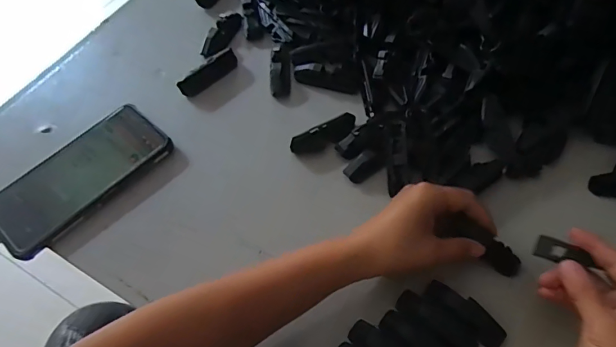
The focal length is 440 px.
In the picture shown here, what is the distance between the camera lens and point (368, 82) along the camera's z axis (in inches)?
18.81

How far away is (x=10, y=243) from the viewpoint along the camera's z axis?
1.461 feet

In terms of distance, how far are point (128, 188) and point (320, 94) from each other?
21.9cm

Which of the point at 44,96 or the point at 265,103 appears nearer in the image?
the point at 265,103

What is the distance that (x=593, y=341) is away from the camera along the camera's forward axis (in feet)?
0.884

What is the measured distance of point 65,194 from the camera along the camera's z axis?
17.76 inches

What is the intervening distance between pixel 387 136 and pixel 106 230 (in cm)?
28.8

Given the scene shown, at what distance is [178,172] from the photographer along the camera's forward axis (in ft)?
1.567

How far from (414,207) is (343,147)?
12.9 centimetres

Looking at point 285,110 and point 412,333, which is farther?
point 285,110

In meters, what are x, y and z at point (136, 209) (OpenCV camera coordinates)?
(-0.167, 0.037, 0.469)

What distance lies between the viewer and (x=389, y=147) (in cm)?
42.3

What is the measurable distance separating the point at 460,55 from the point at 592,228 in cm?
21.5

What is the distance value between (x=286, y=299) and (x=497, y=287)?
0.598 ft

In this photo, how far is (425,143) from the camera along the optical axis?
1.371 ft

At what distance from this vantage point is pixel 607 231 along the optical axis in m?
0.369

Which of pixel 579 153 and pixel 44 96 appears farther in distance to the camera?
pixel 44 96

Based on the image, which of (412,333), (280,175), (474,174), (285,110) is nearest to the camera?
(412,333)

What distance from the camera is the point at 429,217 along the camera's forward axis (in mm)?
339

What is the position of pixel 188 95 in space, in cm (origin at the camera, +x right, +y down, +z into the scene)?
(-13.0, -8.5, 52.4)

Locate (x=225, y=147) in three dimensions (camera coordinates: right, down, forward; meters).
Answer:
(-0.084, -0.027, 0.486)

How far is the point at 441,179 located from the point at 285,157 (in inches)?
6.32

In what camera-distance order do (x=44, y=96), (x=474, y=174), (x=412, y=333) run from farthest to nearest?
(x=44, y=96)
(x=474, y=174)
(x=412, y=333)
